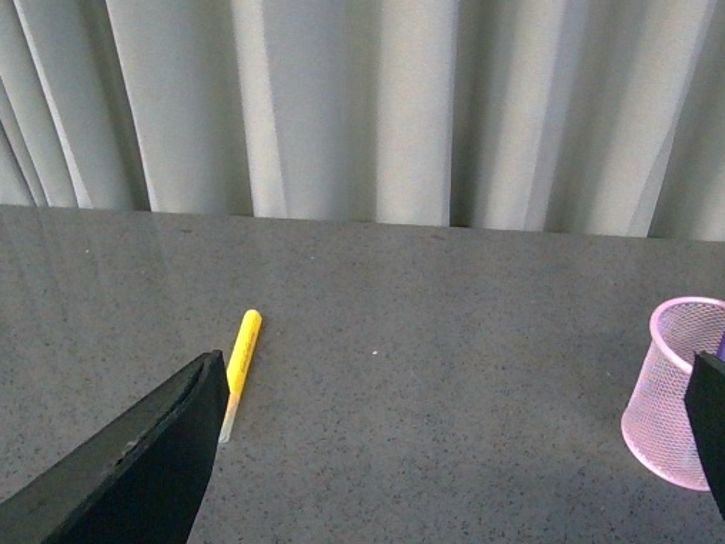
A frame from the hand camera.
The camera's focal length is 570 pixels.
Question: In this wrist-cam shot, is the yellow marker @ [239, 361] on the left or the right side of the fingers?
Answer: It's left for the yellow marker @ [239, 361].

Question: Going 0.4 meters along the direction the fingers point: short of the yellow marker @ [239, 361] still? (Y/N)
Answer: N

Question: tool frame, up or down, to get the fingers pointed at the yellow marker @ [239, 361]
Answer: Go down.

